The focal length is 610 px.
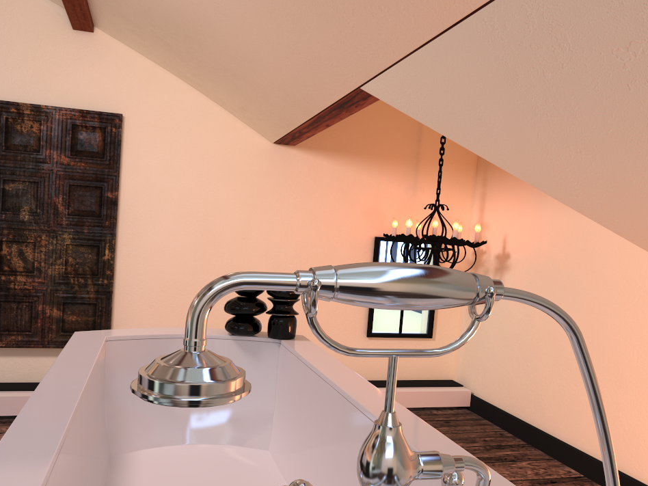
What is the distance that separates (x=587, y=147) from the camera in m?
1.34

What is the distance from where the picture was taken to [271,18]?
2066 millimetres

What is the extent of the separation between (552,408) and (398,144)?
1786mm

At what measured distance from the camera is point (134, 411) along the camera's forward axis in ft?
6.57

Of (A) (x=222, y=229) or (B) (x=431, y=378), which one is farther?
(B) (x=431, y=378)

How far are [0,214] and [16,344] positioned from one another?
2.25 feet

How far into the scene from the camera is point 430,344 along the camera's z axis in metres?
3.93

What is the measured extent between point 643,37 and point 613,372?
2002 mm

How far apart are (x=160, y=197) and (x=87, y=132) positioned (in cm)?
51

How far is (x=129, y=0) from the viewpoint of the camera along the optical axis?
2.66m

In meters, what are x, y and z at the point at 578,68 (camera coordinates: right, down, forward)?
(0.51, -0.35, 1.23)

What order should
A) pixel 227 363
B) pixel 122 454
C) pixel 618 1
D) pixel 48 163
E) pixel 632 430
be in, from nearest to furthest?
pixel 227 363 → pixel 618 1 → pixel 122 454 → pixel 632 430 → pixel 48 163

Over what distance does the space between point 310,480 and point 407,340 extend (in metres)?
2.32

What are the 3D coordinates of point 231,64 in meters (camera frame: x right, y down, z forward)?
(-0.41, -0.79, 2.73)

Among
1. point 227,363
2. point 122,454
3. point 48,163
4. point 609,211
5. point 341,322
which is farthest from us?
point 341,322

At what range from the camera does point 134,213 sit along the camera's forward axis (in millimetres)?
3378

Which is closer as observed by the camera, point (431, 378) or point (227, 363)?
point (227, 363)

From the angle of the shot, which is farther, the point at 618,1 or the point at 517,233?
the point at 517,233

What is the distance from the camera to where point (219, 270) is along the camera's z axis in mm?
3519

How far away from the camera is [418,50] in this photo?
5.55 feet

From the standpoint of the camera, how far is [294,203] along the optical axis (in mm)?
3631

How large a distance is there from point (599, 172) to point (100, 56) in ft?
9.28

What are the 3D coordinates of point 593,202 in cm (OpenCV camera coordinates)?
(63, -9, 143)
